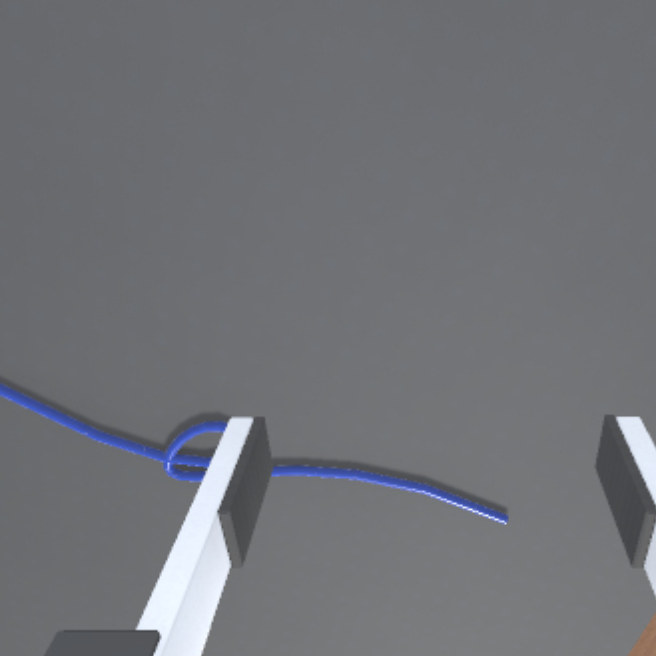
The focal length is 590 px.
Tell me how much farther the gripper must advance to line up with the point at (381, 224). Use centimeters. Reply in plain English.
That'd be 8.3 centimeters.
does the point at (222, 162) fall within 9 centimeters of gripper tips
no
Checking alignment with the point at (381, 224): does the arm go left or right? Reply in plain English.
Left, that's it.
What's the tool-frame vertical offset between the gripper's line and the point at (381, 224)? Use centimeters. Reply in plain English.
Jog 2.4 centimeters up.
